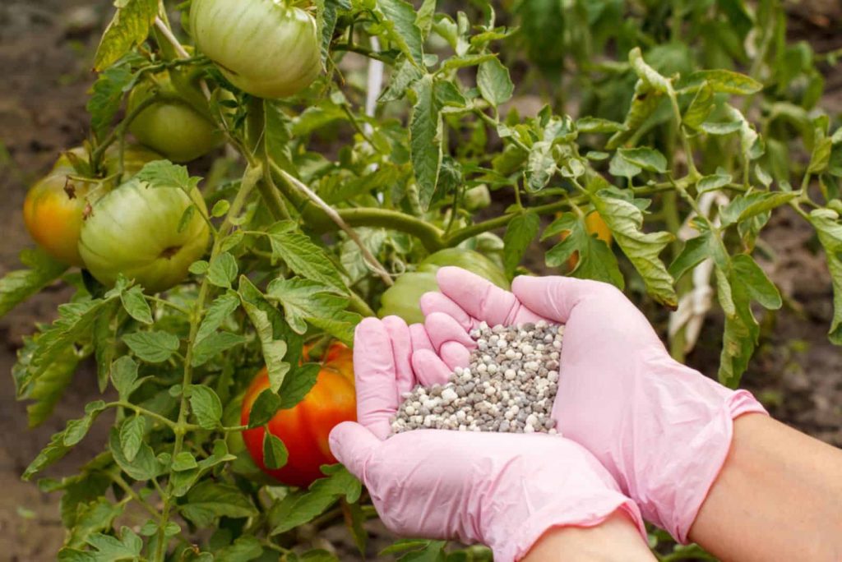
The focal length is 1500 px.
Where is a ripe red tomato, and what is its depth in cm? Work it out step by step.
Location: (306, 420)
Endpoints: (269, 473), (351, 351)
Apparent size = √((351 − 269)² + (473 − 351)²) = 147 px
Real size ≈ 8.8 cm
Depth = focal length × real size ÷ apparent size = 1500 × 8.8 ÷ 147 = 89.8 cm
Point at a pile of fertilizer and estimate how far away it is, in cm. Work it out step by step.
Location: (492, 385)
Endpoints: (393, 430), (560, 352)
Apparent size = √((560 − 393)² + (430 − 352)²) = 184 px
Real size ≈ 10.5 cm
Depth = focal length × real size ÷ apparent size = 1500 × 10.5 ÷ 184 = 85.6 cm
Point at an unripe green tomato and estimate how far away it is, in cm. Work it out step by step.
Location: (72, 200)
Endpoints: (34, 239), (128, 146)
Apparent size = √((128 − 34)² + (239 − 146)²) = 132 px
Real size ≈ 7.7 cm
Depth = focal length × real size ÷ apparent size = 1500 × 7.7 ÷ 132 = 87.5 cm
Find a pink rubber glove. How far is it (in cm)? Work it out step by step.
Location: (604, 385)
Endpoints: (441, 269), (718, 468)
Apparent size = √((718 − 441)² + (468 − 269)²) = 341 px
Real size ≈ 18.8 cm
Depth = focal length × real size ÷ apparent size = 1500 × 18.8 ÷ 341 = 82.7 cm
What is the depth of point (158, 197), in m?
0.844
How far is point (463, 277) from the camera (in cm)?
86.6
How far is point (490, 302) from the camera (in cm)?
89.3
